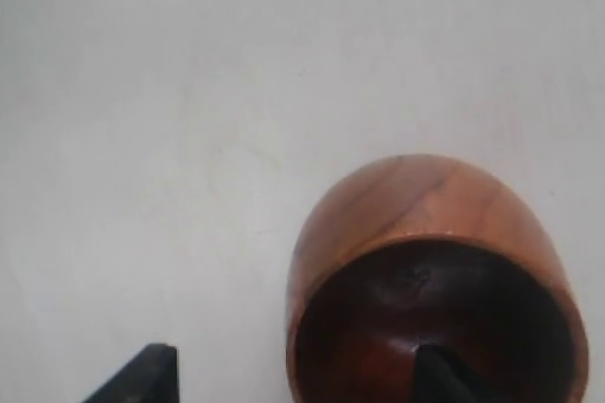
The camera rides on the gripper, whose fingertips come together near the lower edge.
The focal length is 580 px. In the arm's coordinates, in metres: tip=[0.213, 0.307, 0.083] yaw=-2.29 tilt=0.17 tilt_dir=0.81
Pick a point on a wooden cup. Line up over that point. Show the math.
Wooden cup: at (420, 268)
Going straight down, the gripper lands at: (325, 287)
Gap right in the picture ≈ 0.026 m
Gap up in the picture ≈ 0.004 m
Picture right, in the arm's axes = (cos(yaw), sin(yaw)) = (cos(-2.29), sin(-2.29)) = (-0.659, -0.752)
Picture up, in the arm's axes = (-sin(yaw), cos(yaw)) = (0.752, -0.659)
Move = gap right × picture right + gap up × picture up = 0.026 × (-0.659, -0.752) + 0.004 × (0.752, -0.659) = (-0.014, -0.022) m
Target = tip + move = (0.213, 0.307) + (-0.014, -0.022) = (0.199, 0.285) m
Distance to move = √((-0.014)² + (-0.022)²) = 0.026 m
Lined up before the move (within 0.02 m)? 0.026 ≥ 0.02, so no
